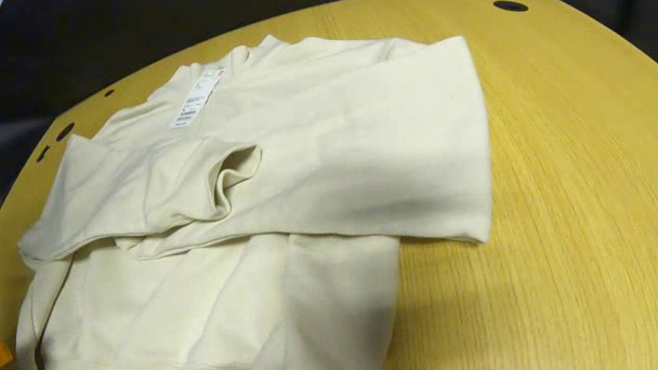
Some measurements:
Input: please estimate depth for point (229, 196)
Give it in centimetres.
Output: around 25.8 cm
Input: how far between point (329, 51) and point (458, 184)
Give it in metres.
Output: around 0.264 m
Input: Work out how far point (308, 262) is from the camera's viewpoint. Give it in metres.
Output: around 0.192 m
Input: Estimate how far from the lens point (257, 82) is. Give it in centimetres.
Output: around 38.8 cm
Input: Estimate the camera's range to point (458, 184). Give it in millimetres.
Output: around 204 mm
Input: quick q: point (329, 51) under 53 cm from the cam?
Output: yes
